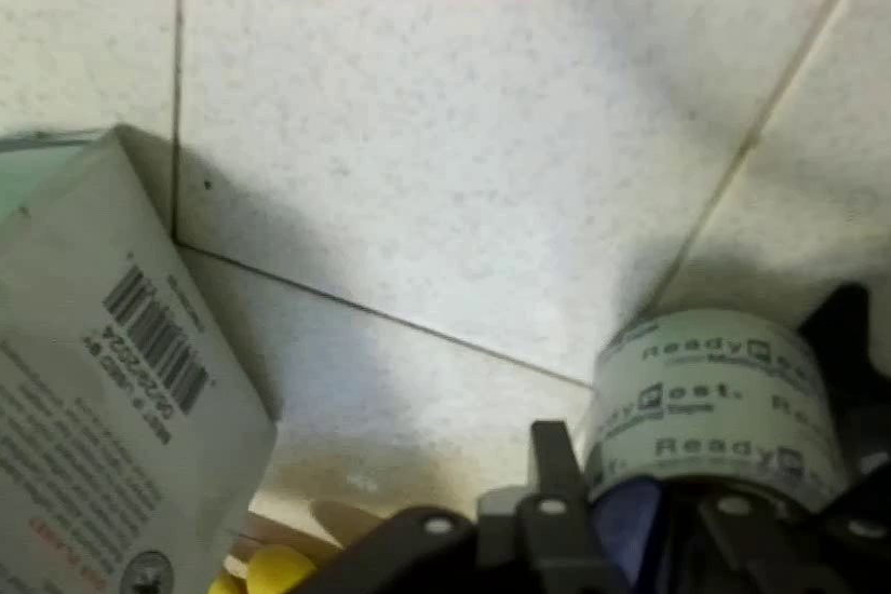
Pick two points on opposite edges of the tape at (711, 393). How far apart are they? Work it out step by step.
True size: about 4.7 cm
Edge pixels: (591, 399), (831, 413)
Apparent size = sqrt((831 - 591)^2 + (413 - 399)^2) = 240 px
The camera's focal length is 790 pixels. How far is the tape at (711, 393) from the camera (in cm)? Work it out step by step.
Distance from the camera = focal length * true size / apparent size = 790 * 4.7 / 240 = 15.5 cm
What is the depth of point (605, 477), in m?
0.146
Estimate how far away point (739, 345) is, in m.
0.158
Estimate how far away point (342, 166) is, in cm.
16.5
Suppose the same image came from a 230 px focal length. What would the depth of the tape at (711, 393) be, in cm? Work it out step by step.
Distance from the camera = focal length * true size / apparent size = 230 * 4.7 / 240 = 4.5 cm
